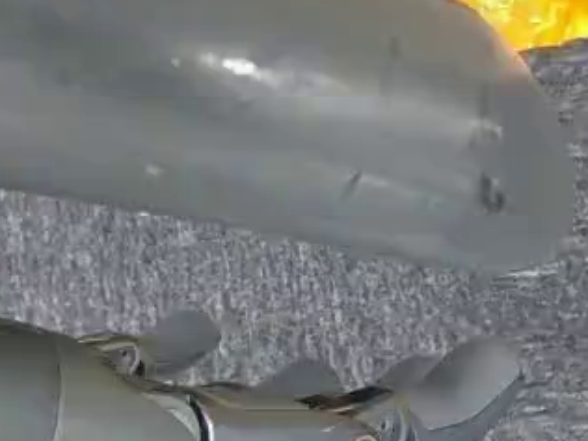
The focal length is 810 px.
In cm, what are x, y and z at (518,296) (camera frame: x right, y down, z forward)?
(18.5, 6.2, 66.7)

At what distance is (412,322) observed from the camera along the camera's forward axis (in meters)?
0.687

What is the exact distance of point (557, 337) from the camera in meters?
0.658

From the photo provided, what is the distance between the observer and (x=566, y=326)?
2.153 ft

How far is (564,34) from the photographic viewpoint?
662 mm

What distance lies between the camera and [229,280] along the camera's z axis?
0.729 meters

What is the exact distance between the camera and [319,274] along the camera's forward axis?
0.709 m

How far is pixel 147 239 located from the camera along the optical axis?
75.2cm

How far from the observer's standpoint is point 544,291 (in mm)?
662

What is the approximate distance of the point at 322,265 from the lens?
70.9 cm
